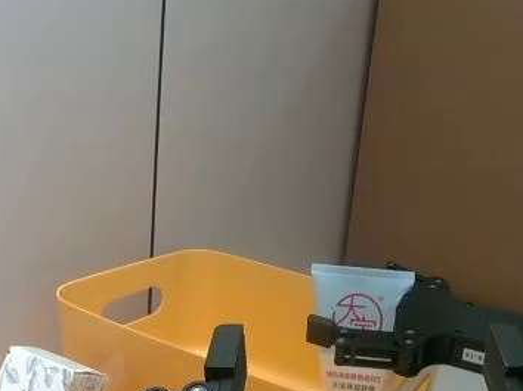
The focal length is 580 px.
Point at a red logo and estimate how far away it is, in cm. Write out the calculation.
Position in the image: (359, 312)
Edges: (334, 312), (381, 312)
Size in pixels = 381 − 334 = 47 px
Physical size ≈ 3.5 cm
Distance = focal length × physical size ÷ size in pixels = 580 × 3.5 ÷ 47 = 43.2 cm
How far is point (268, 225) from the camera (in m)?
0.799
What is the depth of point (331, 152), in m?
0.916
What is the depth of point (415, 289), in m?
0.410
